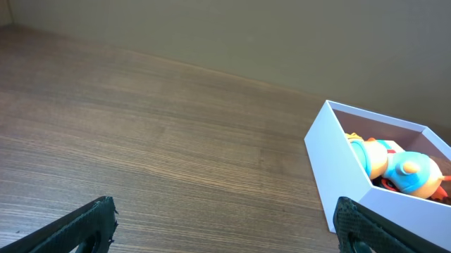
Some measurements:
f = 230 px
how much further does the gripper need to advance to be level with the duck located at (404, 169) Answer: 151 millimetres
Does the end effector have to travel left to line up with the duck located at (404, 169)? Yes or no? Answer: No
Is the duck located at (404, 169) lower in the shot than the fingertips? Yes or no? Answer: No
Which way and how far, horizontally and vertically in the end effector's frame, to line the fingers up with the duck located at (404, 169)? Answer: Right: 215 millimetres, down: 92 millimetres
